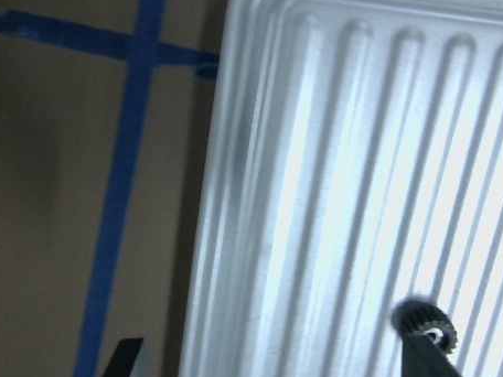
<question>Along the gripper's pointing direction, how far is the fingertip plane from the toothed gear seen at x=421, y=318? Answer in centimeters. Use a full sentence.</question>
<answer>The remaining forward travel before the fingers are even with the toothed gear seen at x=421, y=318 is 6.2 centimetres.</answer>
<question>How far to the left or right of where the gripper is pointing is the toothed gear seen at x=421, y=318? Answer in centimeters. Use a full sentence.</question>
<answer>The left/right gap between the gripper fingers and the toothed gear seen at x=421, y=318 measures 7.0 centimetres to the right.</answer>
